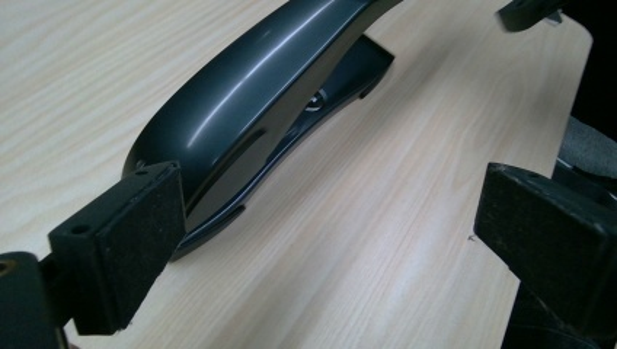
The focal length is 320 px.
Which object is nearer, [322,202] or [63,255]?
[63,255]

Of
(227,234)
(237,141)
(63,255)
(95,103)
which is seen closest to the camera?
(63,255)

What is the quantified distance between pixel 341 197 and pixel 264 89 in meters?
0.096

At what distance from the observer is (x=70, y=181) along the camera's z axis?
6.99 inches

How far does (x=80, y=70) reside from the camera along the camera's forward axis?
21.2 cm

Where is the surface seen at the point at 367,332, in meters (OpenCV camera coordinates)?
(0.033, 0.087, 0.174)

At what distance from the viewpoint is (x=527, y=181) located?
79mm

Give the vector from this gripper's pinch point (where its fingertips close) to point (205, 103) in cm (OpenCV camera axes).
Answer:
(-5.5, -3.3, 2.6)

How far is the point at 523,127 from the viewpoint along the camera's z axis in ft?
0.920

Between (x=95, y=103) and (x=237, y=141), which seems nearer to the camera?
(x=237, y=141)

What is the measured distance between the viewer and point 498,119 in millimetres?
277

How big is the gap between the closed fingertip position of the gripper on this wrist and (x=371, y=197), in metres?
0.108

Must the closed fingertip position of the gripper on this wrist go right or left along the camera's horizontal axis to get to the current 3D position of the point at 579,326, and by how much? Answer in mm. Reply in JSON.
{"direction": "right", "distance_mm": 47}

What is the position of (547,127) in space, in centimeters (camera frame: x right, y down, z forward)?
(22.0, -4.4, 28.8)

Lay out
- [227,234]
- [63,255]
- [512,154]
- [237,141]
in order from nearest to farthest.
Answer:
[63,255] < [237,141] < [227,234] < [512,154]

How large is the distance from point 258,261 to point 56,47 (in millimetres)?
204

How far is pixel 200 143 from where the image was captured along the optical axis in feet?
0.443

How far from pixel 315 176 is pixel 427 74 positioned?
0.156m

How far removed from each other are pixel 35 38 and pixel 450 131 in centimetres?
31.3

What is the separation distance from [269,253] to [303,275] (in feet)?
0.075

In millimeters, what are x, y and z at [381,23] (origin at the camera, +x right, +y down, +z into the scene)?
(72, -147, 306)

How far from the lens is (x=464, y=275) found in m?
0.202

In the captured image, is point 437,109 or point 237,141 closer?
point 237,141

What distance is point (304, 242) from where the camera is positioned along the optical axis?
0.190 metres

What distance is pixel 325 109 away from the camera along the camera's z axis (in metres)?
0.224

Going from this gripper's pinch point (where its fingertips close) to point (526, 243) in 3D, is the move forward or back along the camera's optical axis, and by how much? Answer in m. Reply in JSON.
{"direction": "back", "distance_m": 0.033}

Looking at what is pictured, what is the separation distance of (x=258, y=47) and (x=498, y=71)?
0.272 m
